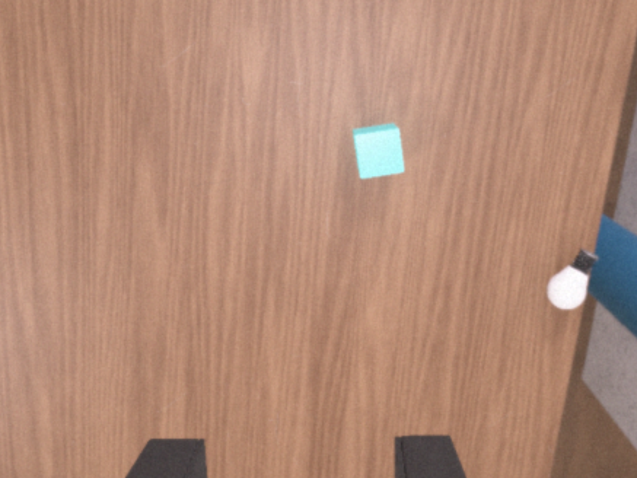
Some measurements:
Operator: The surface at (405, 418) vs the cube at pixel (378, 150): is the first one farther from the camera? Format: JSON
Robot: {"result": true}
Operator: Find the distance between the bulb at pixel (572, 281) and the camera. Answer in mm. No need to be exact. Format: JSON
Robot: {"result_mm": 442}
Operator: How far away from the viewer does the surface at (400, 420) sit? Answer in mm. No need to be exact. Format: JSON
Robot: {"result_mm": 495}
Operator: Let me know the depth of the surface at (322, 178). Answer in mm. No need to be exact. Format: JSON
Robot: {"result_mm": 443}
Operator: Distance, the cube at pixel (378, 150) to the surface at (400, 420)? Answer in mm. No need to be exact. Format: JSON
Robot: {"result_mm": 203}
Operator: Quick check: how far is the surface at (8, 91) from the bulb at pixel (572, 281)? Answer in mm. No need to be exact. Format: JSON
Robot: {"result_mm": 372}
